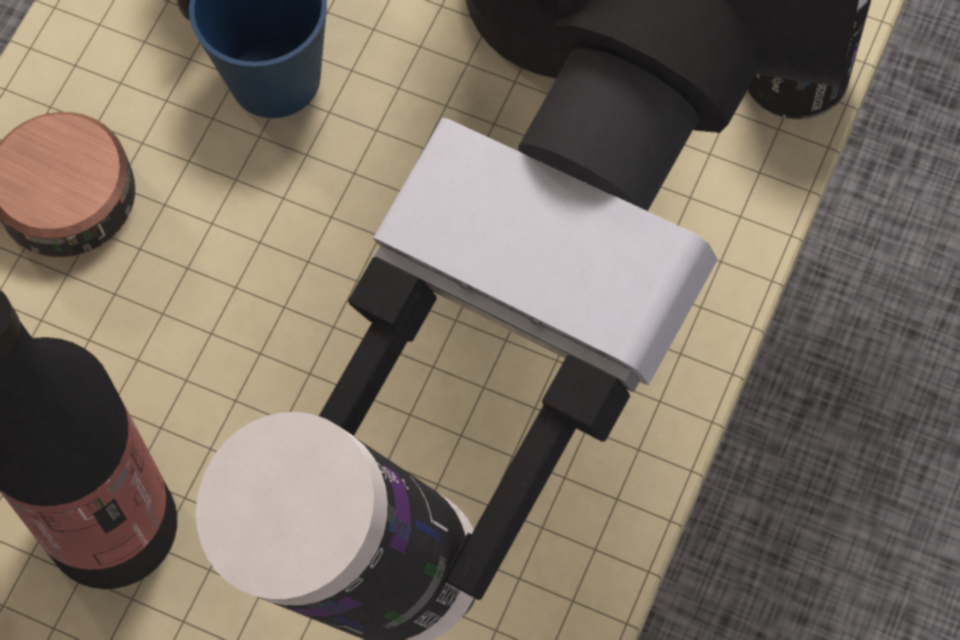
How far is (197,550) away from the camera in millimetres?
1154

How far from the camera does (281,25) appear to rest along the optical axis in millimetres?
1269

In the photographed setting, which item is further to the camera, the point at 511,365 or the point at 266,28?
the point at 266,28

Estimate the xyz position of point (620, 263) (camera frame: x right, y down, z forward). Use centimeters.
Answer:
(5.5, -2.2, 79.5)

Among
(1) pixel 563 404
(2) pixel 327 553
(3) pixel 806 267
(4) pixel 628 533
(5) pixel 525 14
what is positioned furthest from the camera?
(3) pixel 806 267

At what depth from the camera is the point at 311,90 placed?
1254 millimetres

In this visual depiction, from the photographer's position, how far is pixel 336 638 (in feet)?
3.714

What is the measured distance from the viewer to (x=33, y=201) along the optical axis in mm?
1206

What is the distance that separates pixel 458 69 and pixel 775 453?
0.724 meters

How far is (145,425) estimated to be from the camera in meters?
1.185

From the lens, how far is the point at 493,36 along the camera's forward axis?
4.134 feet

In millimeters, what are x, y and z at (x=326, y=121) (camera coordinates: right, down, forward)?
(-95, -123, 1262)

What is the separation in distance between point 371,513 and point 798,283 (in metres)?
1.288

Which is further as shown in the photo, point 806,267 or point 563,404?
point 806,267

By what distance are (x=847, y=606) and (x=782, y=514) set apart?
101 mm

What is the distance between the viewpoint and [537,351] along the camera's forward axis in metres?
1.197

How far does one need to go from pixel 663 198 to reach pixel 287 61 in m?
0.241
